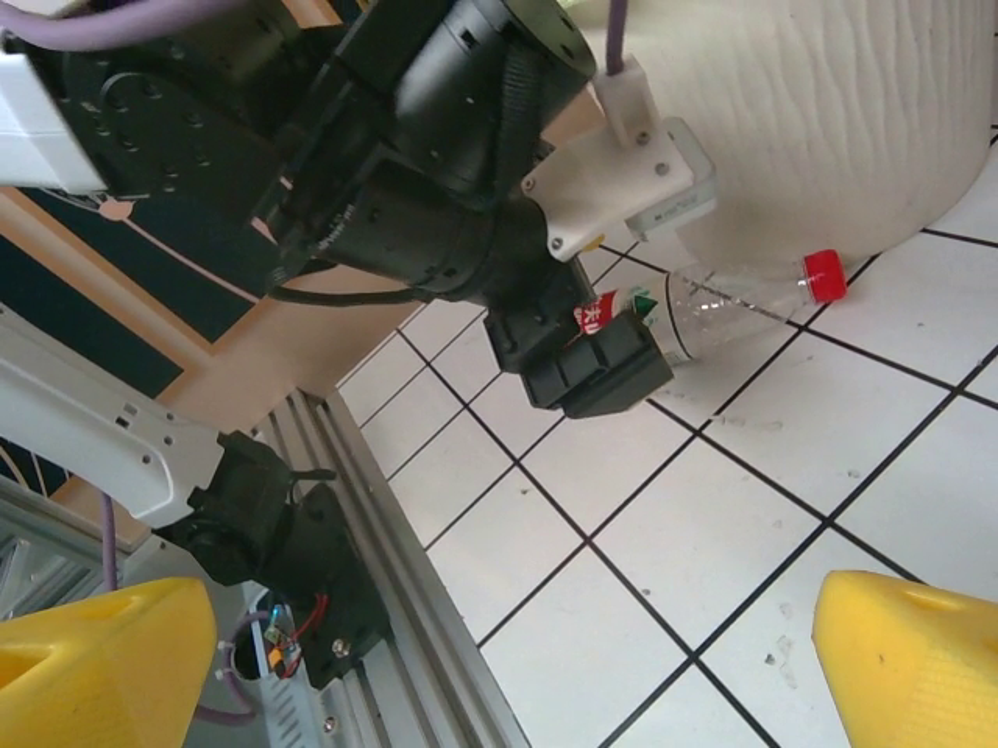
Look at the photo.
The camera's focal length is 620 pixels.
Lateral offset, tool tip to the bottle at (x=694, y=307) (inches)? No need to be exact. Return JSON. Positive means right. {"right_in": 5}
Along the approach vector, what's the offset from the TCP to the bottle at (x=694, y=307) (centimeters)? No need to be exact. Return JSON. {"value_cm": 32}
